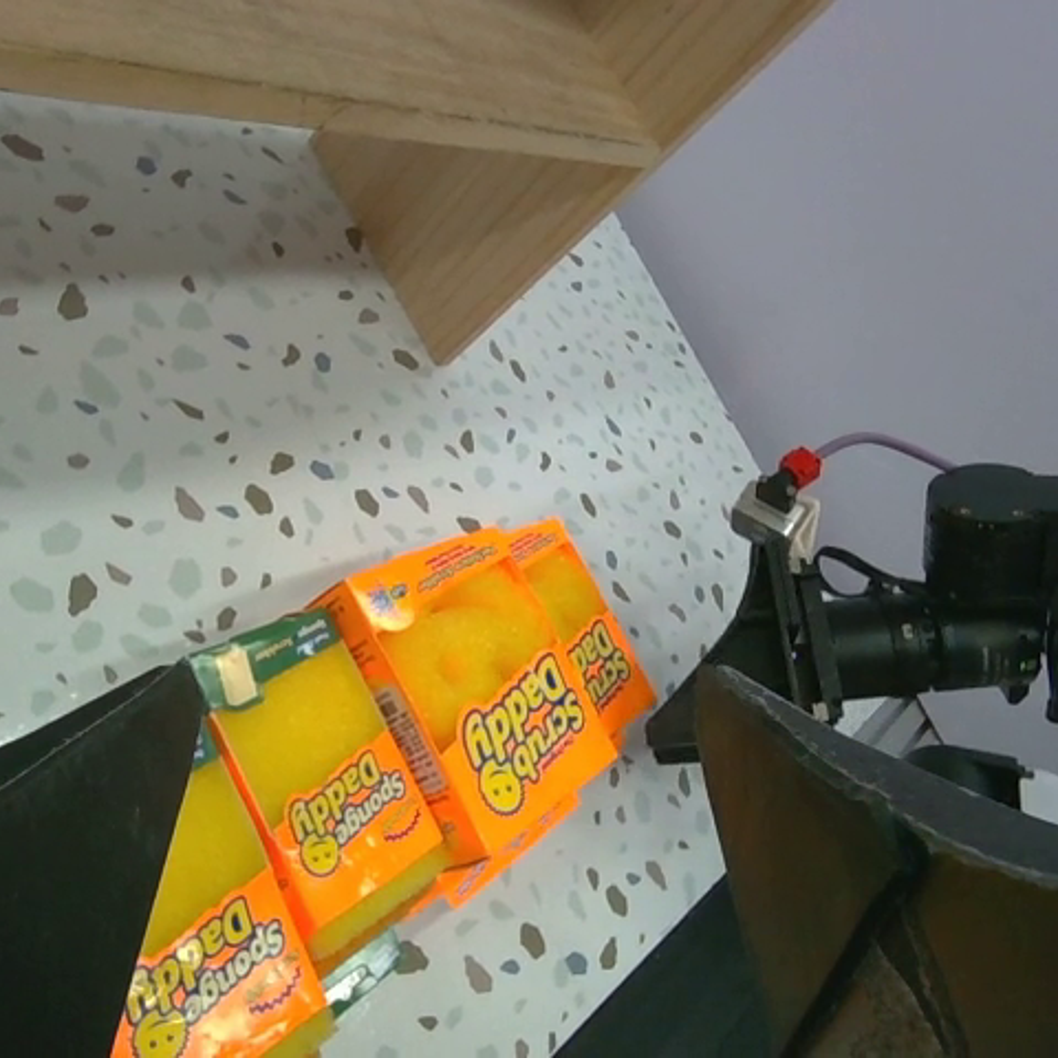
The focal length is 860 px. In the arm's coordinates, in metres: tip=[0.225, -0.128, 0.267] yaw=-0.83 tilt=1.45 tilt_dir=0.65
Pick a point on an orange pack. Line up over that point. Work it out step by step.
Orange pack: pixel (616, 682)
Where the gripper would land: (48, 903)
Offset right in the image ≈ 0.277 m
Offset up in the image ≈ 0.148 m
Image right, in the arm's axes = (cos(yaw), sin(yaw)) = (cos(-0.83), sin(-0.83)) = (0.675, -0.738)
Image up, in the arm's axes = (-sin(yaw), cos(yaw)) = (0.738, 0.675)
Move = offset right * image right + offset up * image up = 0.277 * (0.675, -0.738) + 0.148 * (0.738, 0.675) = (0.296, -0.105) m
Target = tip + move = (0.225, -0.128) + (0.296, -0.105) = (0.521, -0.233) m
Distance to move = sqrt(0.296^2 + (-0.105)^2) = 0.314 m
Lined up already (within 0.02 m)? 0.314 >= 0.02, so no
